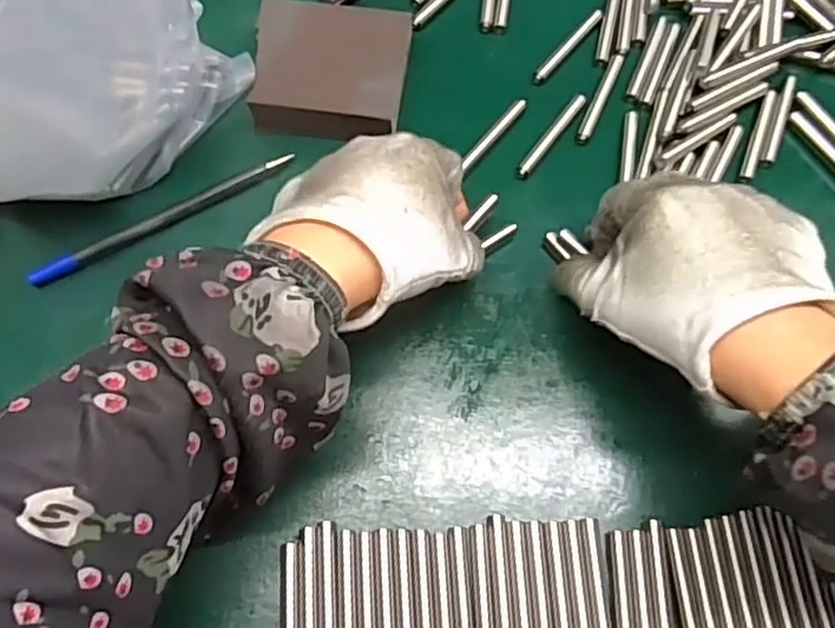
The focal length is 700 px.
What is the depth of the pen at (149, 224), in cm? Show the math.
Edge pixels: (27, 284), (294, 159)
Real size parallel to the image plane ≈ 15.1 cm
Size in pixels = √((294 − 27)² + (284 − 159)²) = 295 px
Distance = focal length × real size ÷ size in pixels = 700 × 15.1 ÷ 295 = 35.8 cm
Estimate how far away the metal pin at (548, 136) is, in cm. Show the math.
Edge pixels: (584, 95), (518, 176)
Real size parallel to the image plane ≈ 5.6 cm
Size in pixels = √((584 − 518)² + (176 − 95)²) = 104 px
Distance = focal length × real size ÷ size in pixels = 700 × 5.6 ÷ 104 = 37.7 cm
